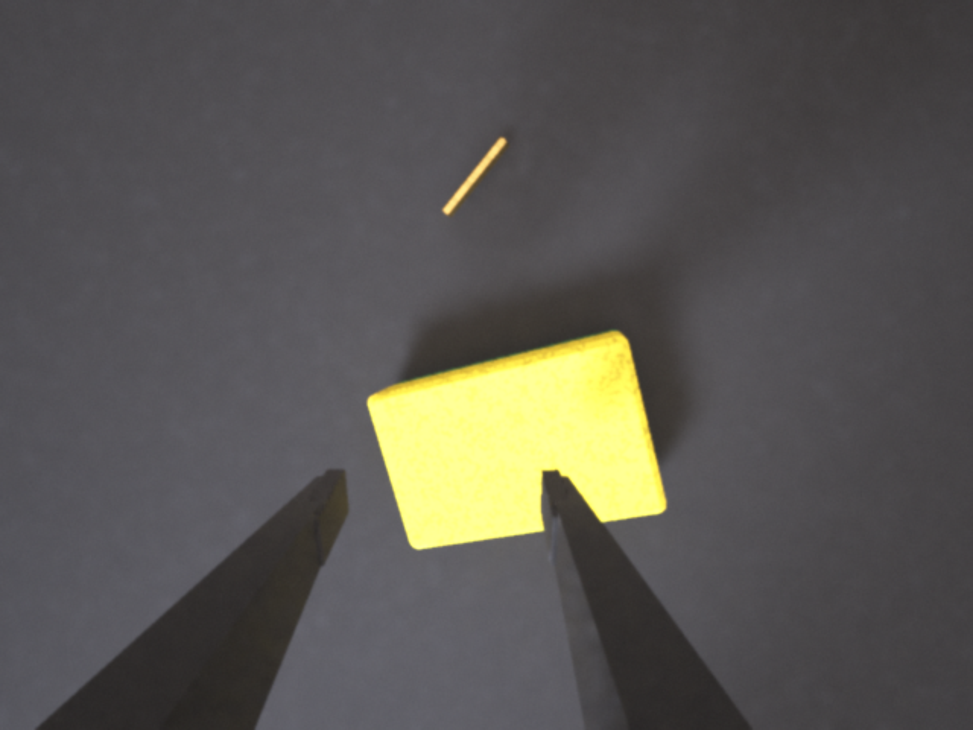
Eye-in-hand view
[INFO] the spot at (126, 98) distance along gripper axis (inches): 4
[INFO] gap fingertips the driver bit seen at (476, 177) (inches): 4
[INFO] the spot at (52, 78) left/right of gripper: left
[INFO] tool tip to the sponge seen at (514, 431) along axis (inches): 1
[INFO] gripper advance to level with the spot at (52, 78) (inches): 4
